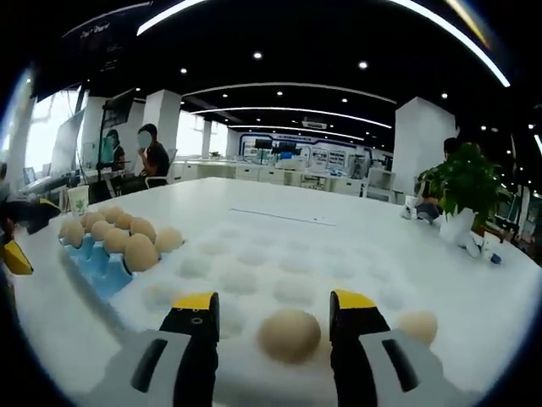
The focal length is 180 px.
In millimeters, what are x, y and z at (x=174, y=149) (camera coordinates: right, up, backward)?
(-1173, 712, -1780)

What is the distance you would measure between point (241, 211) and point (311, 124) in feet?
19.444

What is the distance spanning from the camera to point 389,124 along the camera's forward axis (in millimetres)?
4111

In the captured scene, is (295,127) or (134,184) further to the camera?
(295,127)

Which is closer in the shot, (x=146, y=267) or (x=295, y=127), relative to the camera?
(x=146, y=267)

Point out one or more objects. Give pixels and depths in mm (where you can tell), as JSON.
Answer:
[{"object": "brown egg", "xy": [290, 335]}, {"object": "potted plant", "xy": [462, 191]}, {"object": "blue egg tray", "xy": [97, 259]}, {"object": "white tray", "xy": [254, 254], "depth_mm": 212}]

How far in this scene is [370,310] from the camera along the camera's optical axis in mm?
72

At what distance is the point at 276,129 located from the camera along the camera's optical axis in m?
5.691

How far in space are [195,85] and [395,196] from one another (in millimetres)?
4992

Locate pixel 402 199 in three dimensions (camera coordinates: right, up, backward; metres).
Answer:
(2.192, 0.180, -2.472)

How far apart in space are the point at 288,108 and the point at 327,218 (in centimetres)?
524.3

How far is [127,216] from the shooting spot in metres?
0.200

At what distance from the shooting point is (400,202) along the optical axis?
2511 millimetres

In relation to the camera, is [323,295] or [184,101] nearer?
[323,295]

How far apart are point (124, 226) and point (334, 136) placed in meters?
6.264

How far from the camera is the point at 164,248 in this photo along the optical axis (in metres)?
0.179

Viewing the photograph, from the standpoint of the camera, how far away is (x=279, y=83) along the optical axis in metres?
3.280

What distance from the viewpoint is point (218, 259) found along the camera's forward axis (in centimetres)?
19.0
